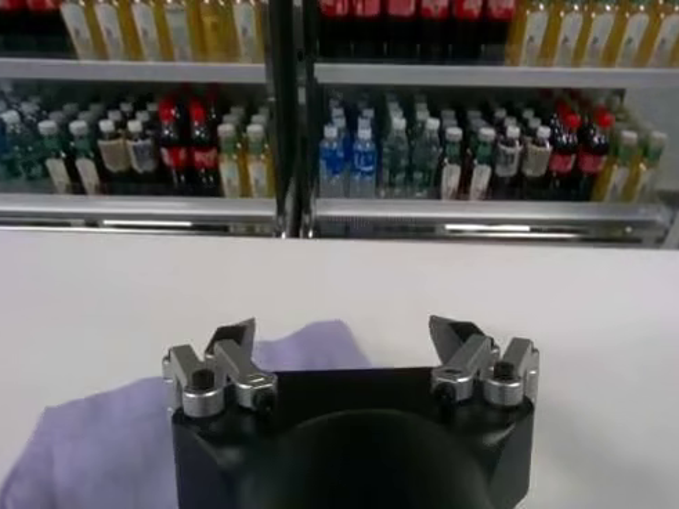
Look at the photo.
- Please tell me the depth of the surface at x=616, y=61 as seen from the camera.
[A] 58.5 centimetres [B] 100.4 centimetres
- B
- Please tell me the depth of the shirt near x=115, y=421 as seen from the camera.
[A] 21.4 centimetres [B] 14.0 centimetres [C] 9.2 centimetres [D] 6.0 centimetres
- A
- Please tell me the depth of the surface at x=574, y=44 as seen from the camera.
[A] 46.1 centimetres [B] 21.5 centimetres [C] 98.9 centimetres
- C
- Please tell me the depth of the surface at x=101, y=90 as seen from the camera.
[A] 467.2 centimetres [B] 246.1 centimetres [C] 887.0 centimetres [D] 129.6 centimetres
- D
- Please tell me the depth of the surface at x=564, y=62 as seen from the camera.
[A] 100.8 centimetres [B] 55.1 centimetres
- A
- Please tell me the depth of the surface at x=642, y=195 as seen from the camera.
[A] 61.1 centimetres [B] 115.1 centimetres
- B
